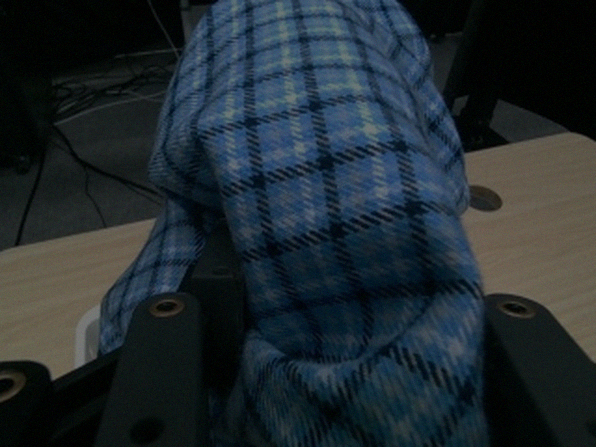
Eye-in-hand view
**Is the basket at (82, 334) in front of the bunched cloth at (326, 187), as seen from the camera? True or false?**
false

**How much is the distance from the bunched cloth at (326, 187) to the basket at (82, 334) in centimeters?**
26.1 cm

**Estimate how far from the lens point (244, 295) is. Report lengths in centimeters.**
8.0 cm

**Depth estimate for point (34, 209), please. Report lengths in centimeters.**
137.0 cm

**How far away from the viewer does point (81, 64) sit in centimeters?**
198.8 cm

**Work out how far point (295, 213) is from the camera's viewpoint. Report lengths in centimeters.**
7.2 cm

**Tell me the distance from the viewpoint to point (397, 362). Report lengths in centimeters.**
6.4 cm

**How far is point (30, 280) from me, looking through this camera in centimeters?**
38.2 cm

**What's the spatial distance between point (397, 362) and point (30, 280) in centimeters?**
42.2 cm

